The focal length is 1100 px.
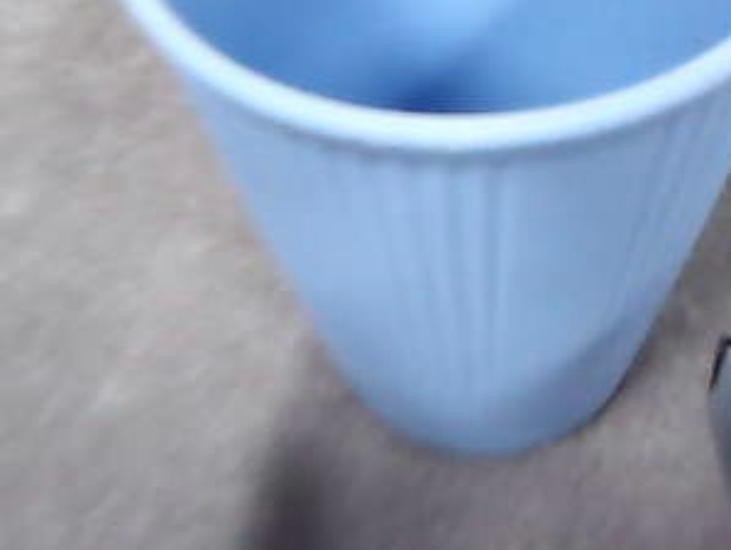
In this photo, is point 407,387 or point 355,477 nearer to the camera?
point 407,387

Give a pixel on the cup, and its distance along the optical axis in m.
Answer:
(487, 57), 0.184 m

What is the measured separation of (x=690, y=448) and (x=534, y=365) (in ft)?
0.17

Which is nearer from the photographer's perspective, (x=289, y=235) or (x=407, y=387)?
(x=289, y=235)

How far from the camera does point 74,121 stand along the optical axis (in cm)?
24.8

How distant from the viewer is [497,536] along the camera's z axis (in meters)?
0.19

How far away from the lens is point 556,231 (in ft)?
0.38

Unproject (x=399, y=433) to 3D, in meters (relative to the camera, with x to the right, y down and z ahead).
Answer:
(0.006, 0.028, 0.200)

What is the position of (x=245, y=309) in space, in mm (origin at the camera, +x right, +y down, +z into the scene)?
(-24, 7, 218)

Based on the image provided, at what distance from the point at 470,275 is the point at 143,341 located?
0.11 metres

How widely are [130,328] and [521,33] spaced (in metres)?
0.10

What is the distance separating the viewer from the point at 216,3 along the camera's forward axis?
140 millimetres

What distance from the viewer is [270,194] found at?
12.8 centimetres

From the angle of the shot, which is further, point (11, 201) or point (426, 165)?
point (11, 201)

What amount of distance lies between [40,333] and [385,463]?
0.243 feet

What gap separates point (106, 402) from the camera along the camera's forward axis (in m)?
0.21

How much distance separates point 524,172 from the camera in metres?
0.10

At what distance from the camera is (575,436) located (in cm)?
19.7
